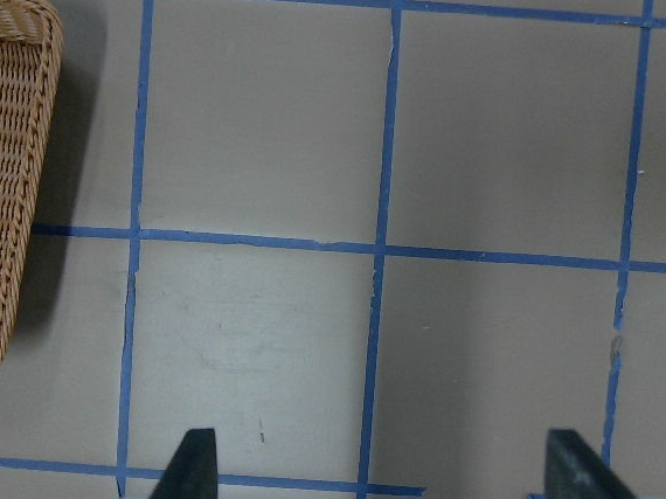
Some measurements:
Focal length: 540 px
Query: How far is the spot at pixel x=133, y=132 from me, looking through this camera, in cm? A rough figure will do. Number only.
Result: 53
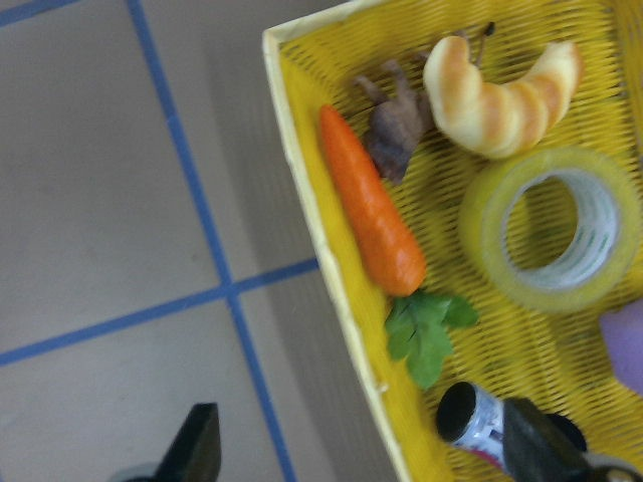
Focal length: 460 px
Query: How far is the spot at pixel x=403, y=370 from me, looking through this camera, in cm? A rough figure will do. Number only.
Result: 35
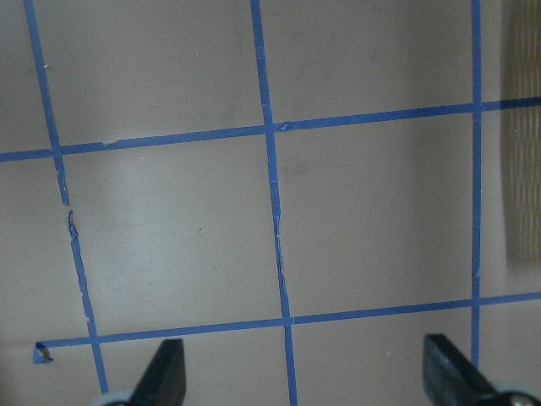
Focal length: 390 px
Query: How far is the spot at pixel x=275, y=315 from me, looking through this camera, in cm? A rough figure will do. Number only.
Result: 49
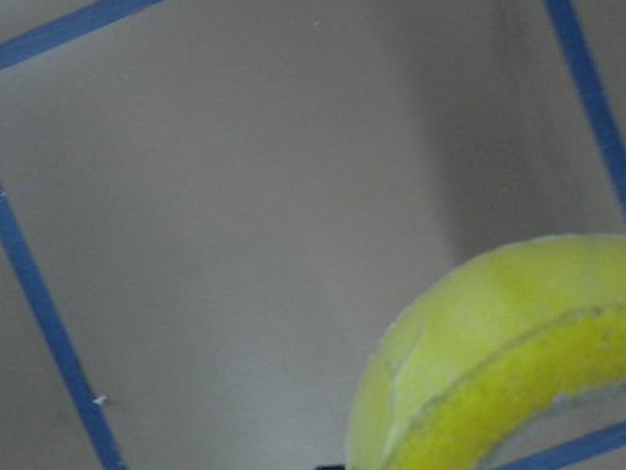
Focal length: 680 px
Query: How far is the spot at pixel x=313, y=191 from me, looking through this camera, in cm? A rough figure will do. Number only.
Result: 28
